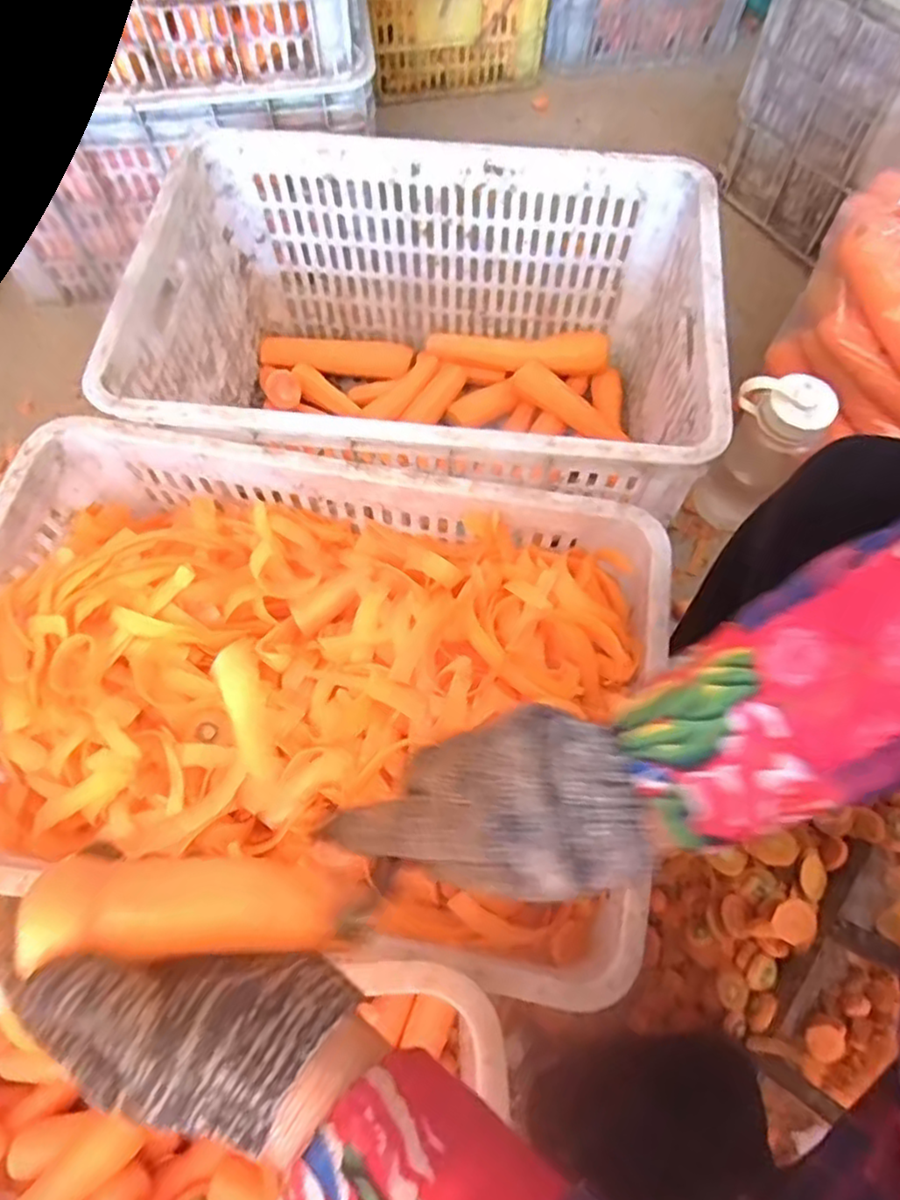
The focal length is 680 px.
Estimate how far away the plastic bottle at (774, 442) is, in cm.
74.2
